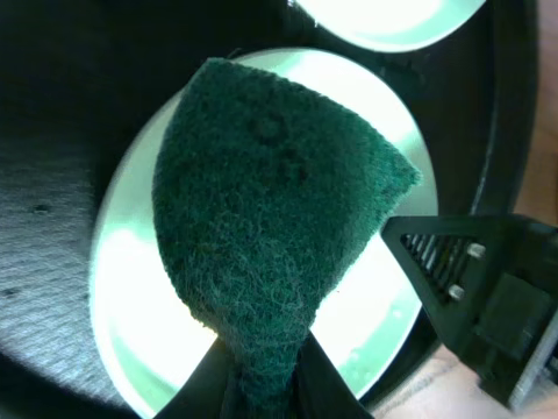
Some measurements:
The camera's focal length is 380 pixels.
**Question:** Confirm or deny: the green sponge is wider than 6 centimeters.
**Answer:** No

